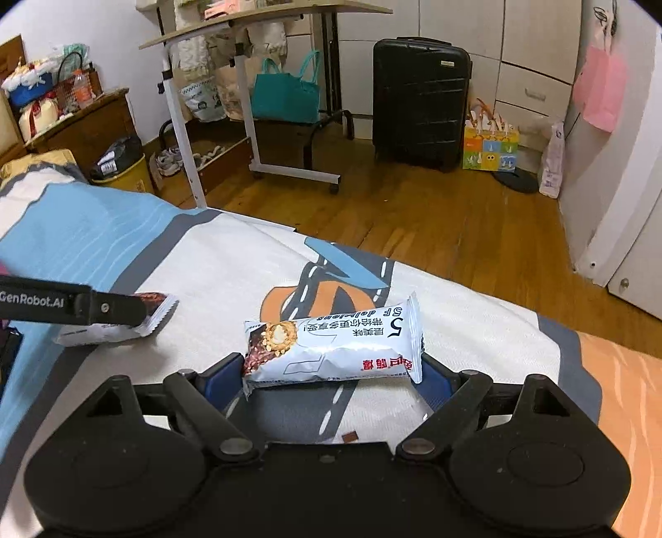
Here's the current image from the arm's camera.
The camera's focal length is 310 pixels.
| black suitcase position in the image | x=420, y=99 |
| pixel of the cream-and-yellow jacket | Not in this picture. |
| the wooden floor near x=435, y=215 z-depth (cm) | 98.3 |
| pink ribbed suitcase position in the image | Not visible. |
